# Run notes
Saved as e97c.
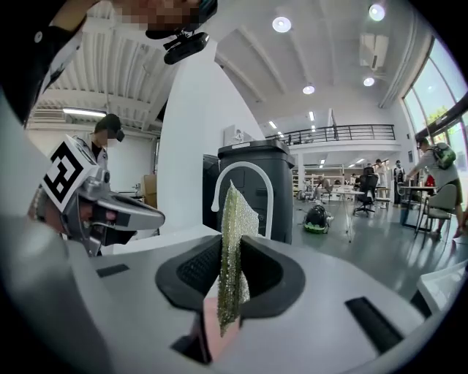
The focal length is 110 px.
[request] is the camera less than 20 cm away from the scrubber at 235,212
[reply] yes
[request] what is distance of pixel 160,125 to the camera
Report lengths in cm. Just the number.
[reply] 249
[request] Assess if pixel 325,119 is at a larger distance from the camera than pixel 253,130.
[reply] yes
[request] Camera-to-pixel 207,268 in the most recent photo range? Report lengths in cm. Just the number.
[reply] 7
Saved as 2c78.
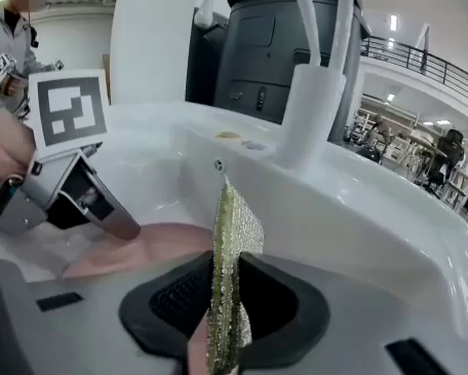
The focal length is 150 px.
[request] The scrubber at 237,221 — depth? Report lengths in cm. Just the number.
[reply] 11
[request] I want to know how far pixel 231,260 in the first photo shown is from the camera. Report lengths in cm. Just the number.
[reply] 9
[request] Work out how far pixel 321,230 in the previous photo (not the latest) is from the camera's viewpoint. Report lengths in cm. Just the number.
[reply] 130
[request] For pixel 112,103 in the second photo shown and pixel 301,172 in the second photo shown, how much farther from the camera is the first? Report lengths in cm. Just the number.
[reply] 17
